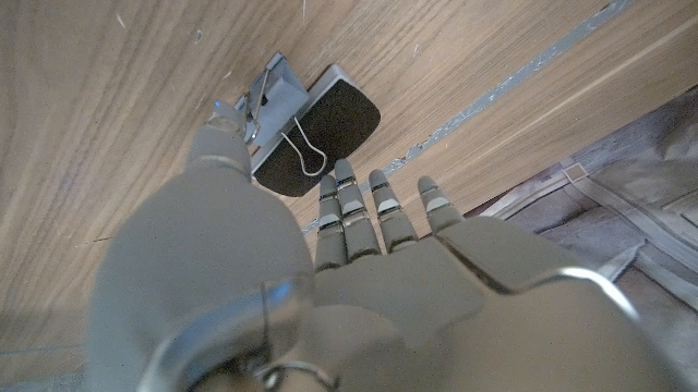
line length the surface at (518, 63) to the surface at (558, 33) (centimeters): 3.3
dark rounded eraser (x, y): (332, 123)
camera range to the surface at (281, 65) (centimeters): 15.3
